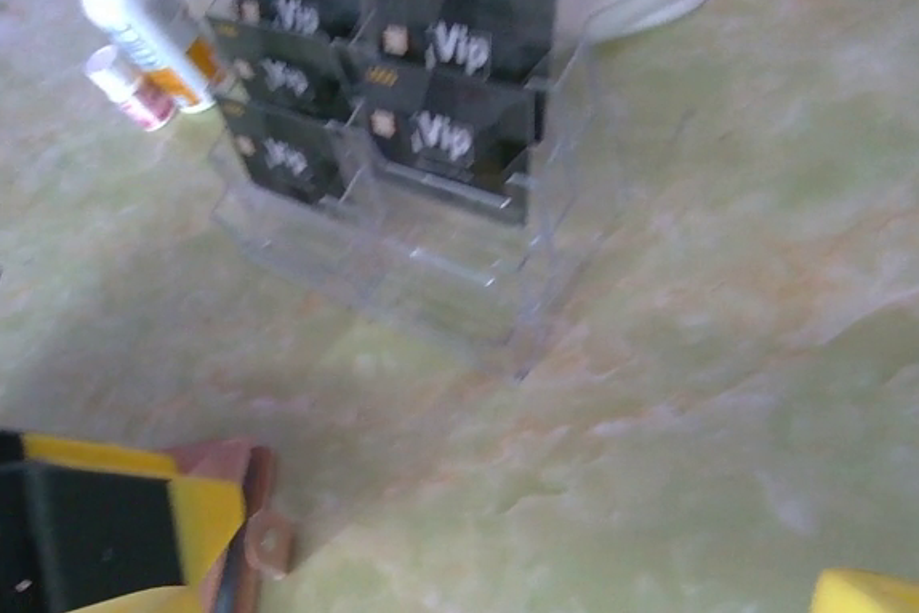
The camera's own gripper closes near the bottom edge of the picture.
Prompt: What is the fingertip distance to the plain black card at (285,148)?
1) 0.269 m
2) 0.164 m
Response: 1)

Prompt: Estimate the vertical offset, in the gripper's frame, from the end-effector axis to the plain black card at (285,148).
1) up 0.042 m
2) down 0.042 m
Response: 1)

